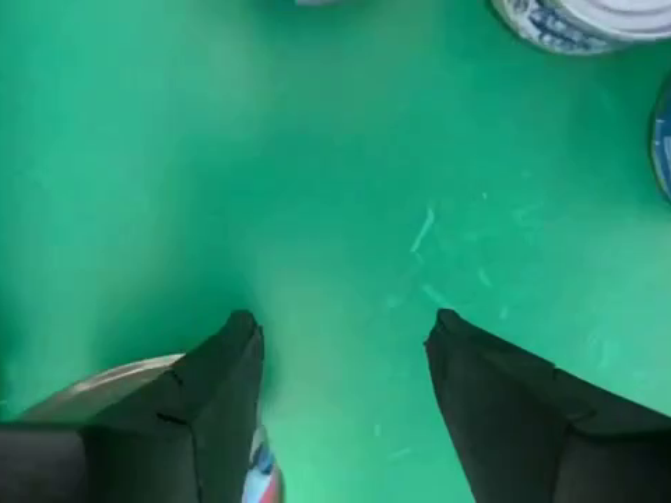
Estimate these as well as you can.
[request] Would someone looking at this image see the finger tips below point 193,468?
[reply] No.
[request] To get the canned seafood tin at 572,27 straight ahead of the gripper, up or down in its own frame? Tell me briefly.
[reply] The gripper should go up.
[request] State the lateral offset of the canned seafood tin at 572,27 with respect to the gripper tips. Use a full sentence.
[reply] Measured sideways from the fingers, the position of the canned seafood tin at 572,27 is 75 millimetres right.
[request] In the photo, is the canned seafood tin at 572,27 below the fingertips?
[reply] No.
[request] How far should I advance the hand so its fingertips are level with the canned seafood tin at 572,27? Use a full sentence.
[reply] Counting only the direction the gripper points, the canned seafood tin at 572,27 is ahead of the jaw tips by 61 millimetres.
